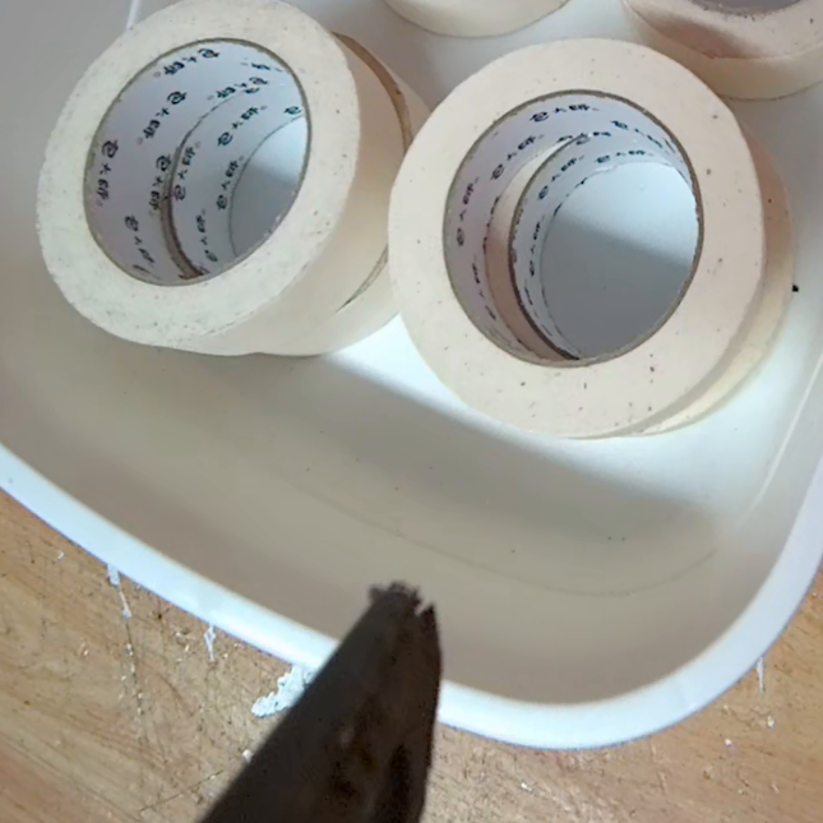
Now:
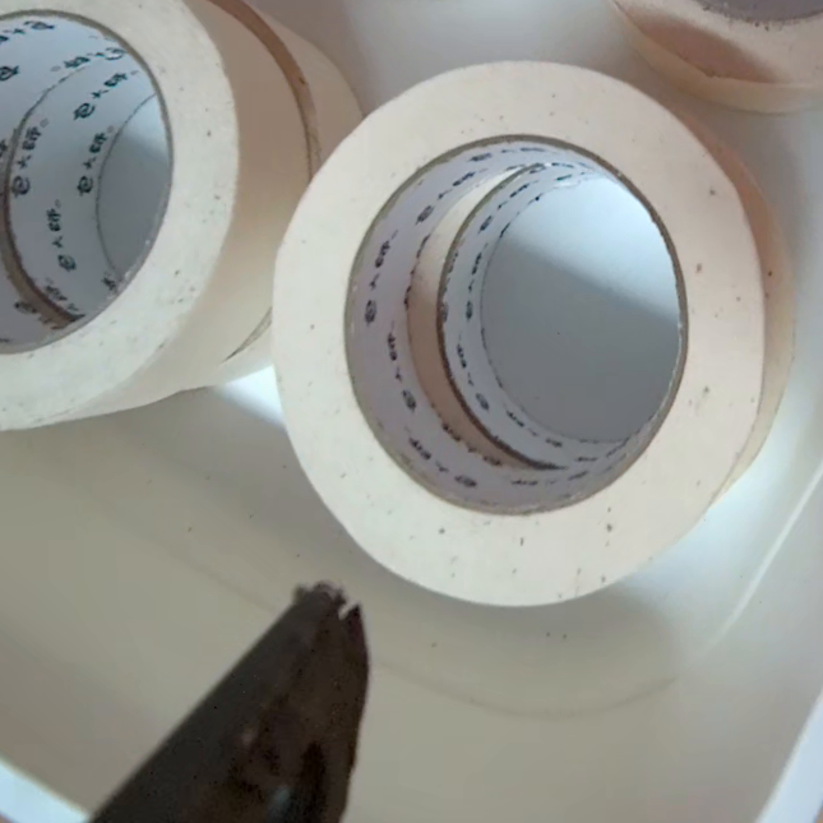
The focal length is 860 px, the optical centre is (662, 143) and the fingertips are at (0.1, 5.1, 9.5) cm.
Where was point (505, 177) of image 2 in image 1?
[557, 149]
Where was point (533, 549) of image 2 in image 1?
[594, 391]
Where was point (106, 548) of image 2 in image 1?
[245, 476]
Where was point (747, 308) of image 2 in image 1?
[747, 198]
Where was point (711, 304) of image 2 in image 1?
[720, 197]
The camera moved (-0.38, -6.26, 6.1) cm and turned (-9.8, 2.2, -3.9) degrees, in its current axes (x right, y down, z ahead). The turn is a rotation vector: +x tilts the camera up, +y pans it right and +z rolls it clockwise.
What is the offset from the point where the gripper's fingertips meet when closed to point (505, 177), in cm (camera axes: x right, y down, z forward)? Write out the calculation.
Match in image 1: (557, 149)
Lens distortion: small
Corrected for the turn = (557, 149) rotated by (9.8, -2.2, 3.9) degrees = (526, -8)
Disparity in y = -8 − 177 = -185 px
Pixels from centre = -8 − 143 = -151 px
Depth = (focal length × move down − pixels from centre × move ahead) / disparity = (860 × (-6.26) − (-151) × 6.1) / (-185) = (-5383.6 − (-921.1)) / (-185) = -4462.5 / (-185) = 24.1 cm
Right of the camera = (x − centre x) × depth / focal length = (505 − 662) × 24.1 / 860 = -4.4 cm
Down from the camera = (y − centre y) × depth / focal length = (177 − 143) × 24.1 / 860 = 1.0 cm
From the fingertips = (right, down, depth) − fingertips = (-4.4, 1.0, 24.1) − (0.1, 5.1, 9.5) = (-4.5, -4.1, 14.6) cm
Between the fingers? no
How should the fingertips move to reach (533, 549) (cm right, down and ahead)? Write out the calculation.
Match in image 1: (594, 391)
Lens distortion: small
Corrected for the turn = (594, 391) rotated by (9.8, -2.2, 3.9) degrees = (552, 232)
Disparity in y = 232 − 549 = -317 px
Pixels from centre = 232 − 143 = 89 px
Depth = (focal length × move down − pixels from centre × move ahead) / disparity = (860 × (-6.26) − 89 × 6.1) / (-317) = (-5383.6 − 542.9) / (-317) = -5926.5 / (-317) = 18.7 cm
Right of the camera ≈ -2.8 cm
Down from the camera ≈ 8.3 cm
From the fingertips = (right, down, depth) − fingertips = (-2.8, 8.3, 18.7) − (0.1, 5.1, 9.5) = (-2.9, 3.2, 9.2) cm
Between the fingers? no
